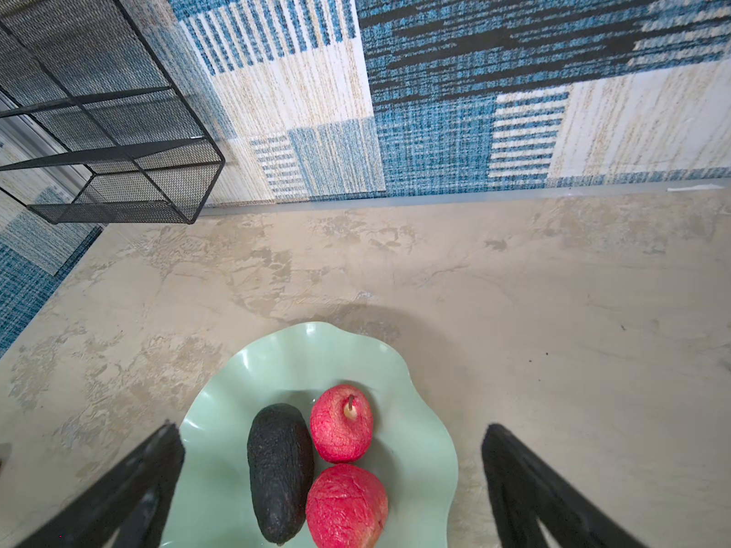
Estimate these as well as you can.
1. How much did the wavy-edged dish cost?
Can't tell from the photo.
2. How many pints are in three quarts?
Six pints
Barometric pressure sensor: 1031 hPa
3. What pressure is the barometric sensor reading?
1031 hPa
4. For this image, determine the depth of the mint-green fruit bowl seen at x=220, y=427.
About 275 millimetres.
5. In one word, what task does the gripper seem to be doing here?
Sorting
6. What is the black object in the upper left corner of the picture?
It is a black metal mesh rack with shelves.
